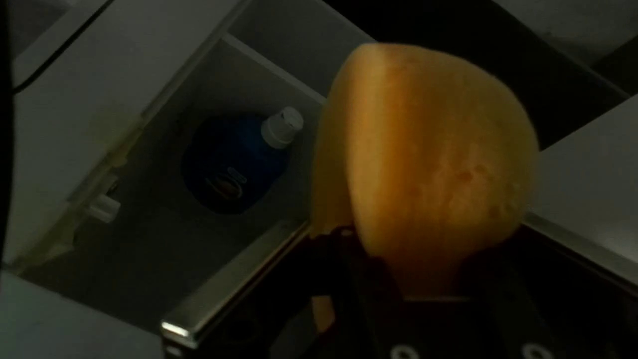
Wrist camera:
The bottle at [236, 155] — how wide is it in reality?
79 mm
